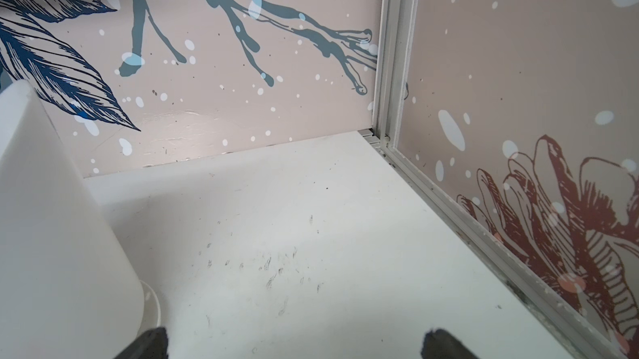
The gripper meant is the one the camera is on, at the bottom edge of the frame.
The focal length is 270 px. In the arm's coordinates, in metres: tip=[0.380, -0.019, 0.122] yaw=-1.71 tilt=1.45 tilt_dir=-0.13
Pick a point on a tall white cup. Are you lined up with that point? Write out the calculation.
Tall white cup: at (8, 241)
Spot straight below the gripper: below the image
Error right in the image ≈ -0.132 m
Error up in the image ≈ 0.039 m
Image right, in the arm's axes = (cos(yaw), sin(yaw)) = (cos(-1.71), sin(-1.71)) = (-0.139, -0.990)
Image up, in the arm's axes = (-sin(yaw), cos(yaw)) = (0.990, -0.139)
Move = error right × image right + error up × image up = -0.132 × (-0.139, -0.990) + 0.039 × (0.990, -0.139) = (0.057, 0.125) m
Goal = tip + move = (0.380, -0.019) + (0.057, 0.125) = (0.437, 0.106) m
Length of the move = √(0.057² + 0.125²) = 0.137 m
Lined up (within 0.02 m)? 0.137 ≥ 0.02, so no
